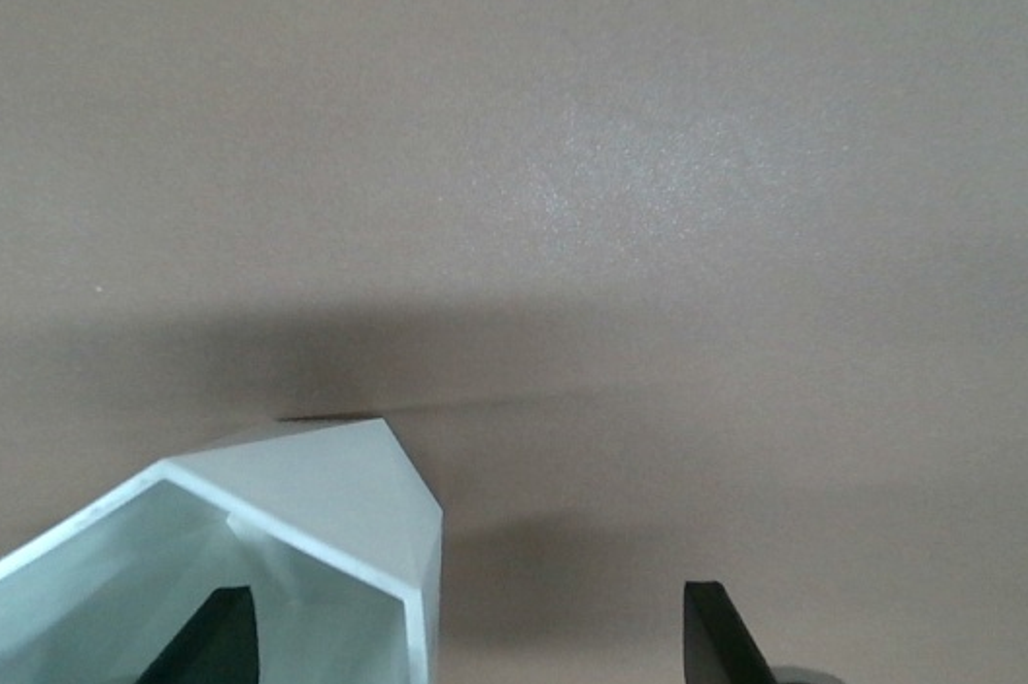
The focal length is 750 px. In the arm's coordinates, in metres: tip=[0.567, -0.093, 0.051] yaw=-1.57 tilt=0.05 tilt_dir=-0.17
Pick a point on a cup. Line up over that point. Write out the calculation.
Cup: pixel (350, 510)
Where the gripper would land: (479, 523)
Offset right in the picture ≈ -0.027 m
Offset up in the picture ≈ 0.020 m
Picture right, in the arm's axes = (cos(yaw), sin(yaw)) = (cos(-1.57), sin(-1.57)) = (0.001, -1.000)
Picture up, in the arm's axes = (-sin(yaw), cos(yaw)) = (1.000, 0.001)
Move = offset right × picture right + offset up × picture up = -0.027 × (0.001, -1.000) + 0.020 × (1.000, 0.001) = (0.020, 0.027) m
Goal = tip + move = (0.567, -0.093) + (0.020, 0.027) = (0.587, -0.066) m
Length of the move = √(0.020² + 0.027²) = 0.034 m
Lined up before the move (within 0.02 m)? 0.034 ≥ 0.02, so no
